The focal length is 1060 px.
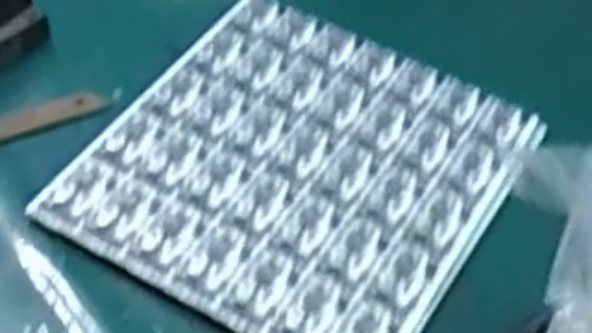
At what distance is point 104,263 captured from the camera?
473mm

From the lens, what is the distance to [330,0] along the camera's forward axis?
27.41 inches

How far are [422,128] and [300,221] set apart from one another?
0.089 metres

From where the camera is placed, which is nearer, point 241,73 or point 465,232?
point 465,232

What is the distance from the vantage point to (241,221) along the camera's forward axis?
1.603 ft

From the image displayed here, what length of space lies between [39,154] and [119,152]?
0.136 ft

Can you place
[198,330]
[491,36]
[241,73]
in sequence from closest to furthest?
[198,330] → [241,73] → [491,36]

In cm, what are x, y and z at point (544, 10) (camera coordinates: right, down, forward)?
(16.6, -10.4, 71.7)

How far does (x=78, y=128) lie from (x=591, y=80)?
36.6 cm

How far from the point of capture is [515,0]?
0.715 meters

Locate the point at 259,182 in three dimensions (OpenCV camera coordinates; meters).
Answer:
(-0.017, 0.008, 0.507)

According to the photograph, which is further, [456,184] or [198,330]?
[456,184]

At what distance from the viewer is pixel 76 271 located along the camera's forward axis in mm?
472

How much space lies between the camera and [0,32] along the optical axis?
55.0cm

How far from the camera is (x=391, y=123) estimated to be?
54.1 cm

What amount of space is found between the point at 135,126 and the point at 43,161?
48 mm

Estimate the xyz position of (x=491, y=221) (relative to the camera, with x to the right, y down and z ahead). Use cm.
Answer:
(9.3, 2.6, 51.2)

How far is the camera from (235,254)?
47.6 cm

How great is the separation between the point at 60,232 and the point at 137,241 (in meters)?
0.036

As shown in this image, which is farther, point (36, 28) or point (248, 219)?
point (36, 28)

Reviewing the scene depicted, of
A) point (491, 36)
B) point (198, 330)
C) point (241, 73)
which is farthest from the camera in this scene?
point (491, 36)

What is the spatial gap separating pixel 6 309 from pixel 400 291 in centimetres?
17.2

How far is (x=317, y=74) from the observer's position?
56.0 cm
